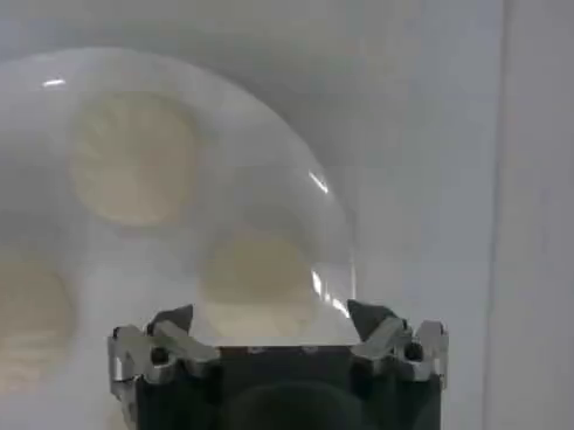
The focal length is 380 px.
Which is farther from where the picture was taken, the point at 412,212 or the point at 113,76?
the point at 412,212

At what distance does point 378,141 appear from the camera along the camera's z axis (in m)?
0.310

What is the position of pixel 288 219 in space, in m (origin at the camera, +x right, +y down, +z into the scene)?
(0.000, 0.003, 0.273)

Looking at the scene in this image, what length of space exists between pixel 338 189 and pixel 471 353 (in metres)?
0.198

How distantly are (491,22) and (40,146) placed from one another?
0.377 metres

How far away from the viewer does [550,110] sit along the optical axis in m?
0.370

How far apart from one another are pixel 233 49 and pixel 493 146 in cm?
24.5

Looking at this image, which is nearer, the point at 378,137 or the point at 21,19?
the point at 21,19

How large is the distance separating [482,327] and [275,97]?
0.274m

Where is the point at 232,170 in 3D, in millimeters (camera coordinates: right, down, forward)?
(-37, -30, 255)

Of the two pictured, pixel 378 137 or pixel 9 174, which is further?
pixel 378 137

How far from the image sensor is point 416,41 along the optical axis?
322 mm

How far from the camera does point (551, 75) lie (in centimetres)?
37.0

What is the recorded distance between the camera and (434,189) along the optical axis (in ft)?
1.089

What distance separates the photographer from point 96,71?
0.220 metres

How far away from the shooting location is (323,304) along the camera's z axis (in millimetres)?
289

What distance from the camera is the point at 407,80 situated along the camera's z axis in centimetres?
32.0

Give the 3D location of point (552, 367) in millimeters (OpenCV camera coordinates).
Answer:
(246, 142, 370)

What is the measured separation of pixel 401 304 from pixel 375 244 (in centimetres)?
5.6

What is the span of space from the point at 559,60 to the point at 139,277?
414mm

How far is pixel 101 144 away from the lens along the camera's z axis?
0.227m
